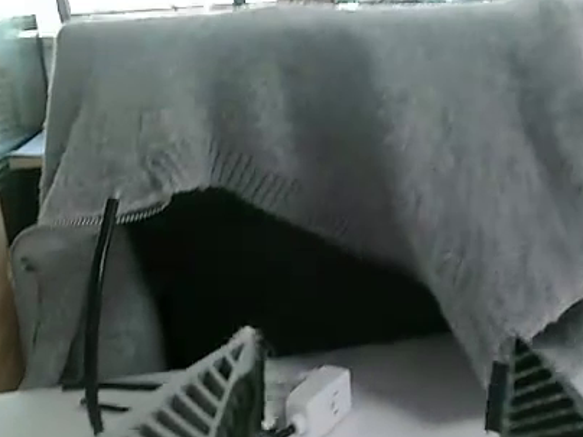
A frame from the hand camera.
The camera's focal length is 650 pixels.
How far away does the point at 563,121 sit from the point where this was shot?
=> Around 37.6 cm
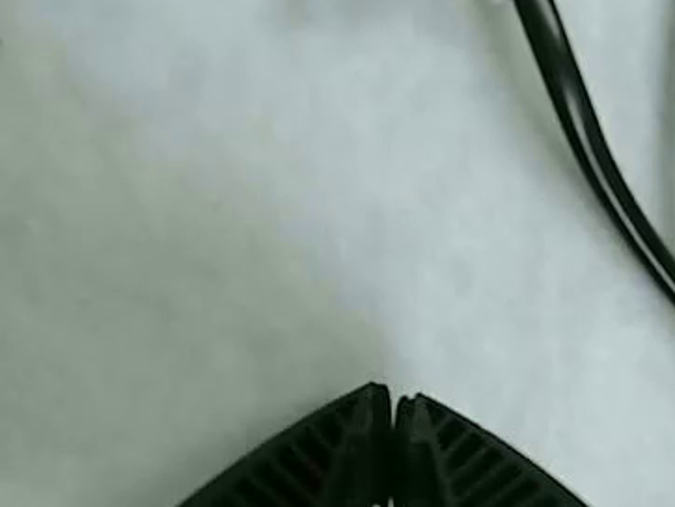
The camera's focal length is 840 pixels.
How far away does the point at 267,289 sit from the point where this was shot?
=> Around 13.1 cm
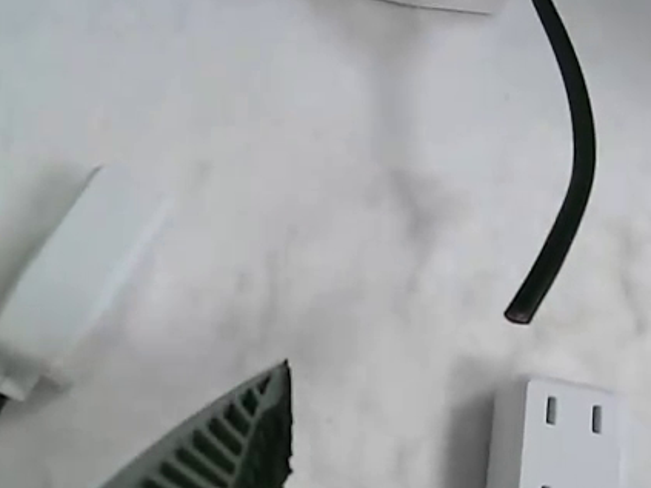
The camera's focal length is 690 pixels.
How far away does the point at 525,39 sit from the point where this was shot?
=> Around 24.3 cm
